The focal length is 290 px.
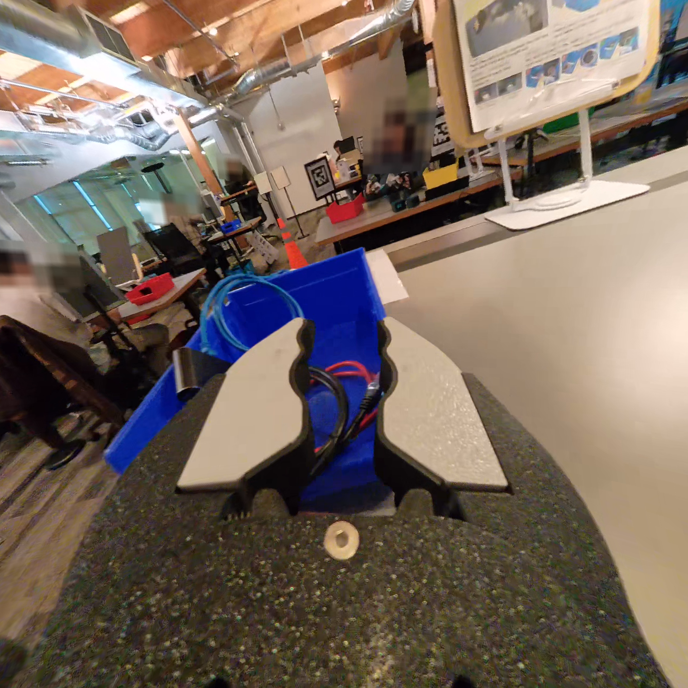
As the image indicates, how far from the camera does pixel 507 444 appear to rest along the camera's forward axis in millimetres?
71

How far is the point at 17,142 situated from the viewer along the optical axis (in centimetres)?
454.5

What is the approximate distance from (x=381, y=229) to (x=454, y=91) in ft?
4.319

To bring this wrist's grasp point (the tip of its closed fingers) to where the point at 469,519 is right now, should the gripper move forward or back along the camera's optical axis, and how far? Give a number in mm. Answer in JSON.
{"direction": "back", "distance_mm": 87}

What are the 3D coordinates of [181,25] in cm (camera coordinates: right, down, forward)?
(-225.4, -442.1, 401.3)

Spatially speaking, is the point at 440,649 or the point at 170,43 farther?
the point at 170,43

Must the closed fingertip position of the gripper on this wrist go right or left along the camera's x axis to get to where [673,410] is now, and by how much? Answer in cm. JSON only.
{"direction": "right", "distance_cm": 23.3}

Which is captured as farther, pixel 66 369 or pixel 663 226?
pixel 66 369

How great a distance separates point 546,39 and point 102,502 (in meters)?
2.366

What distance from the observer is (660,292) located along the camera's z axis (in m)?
0.296

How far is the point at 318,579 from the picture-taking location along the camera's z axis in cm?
4.5

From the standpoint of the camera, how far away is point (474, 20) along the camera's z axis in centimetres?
49.2

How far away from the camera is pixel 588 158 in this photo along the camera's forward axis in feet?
1.840

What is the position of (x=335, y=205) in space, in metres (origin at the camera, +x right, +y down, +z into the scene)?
(-0.060, -0.943, 1.971)

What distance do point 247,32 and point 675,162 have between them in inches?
273.35

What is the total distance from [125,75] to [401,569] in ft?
17.392

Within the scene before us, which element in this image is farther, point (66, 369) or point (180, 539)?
point (66, 369)

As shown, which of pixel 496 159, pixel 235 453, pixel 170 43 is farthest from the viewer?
pixel 170 43

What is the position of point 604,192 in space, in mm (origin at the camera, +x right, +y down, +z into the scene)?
(486, -282, 538)

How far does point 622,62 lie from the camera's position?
0.490m

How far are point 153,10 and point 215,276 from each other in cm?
357.2

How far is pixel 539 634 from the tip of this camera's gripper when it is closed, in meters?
0.118

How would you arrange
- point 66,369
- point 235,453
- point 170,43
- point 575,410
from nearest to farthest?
point 235,453
point 575,410
point 66,369
point 170,43

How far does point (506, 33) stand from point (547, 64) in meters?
0.089

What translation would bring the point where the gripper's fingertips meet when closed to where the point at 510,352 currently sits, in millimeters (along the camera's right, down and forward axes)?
(171, 19, 152)

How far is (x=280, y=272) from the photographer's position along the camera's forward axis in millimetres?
434

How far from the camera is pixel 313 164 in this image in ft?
8.515
